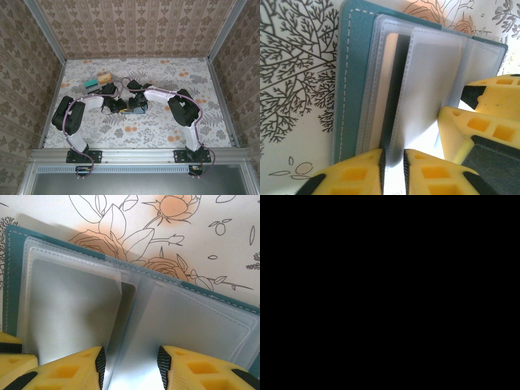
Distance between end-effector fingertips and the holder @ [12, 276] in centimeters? ~8.5 centimeters
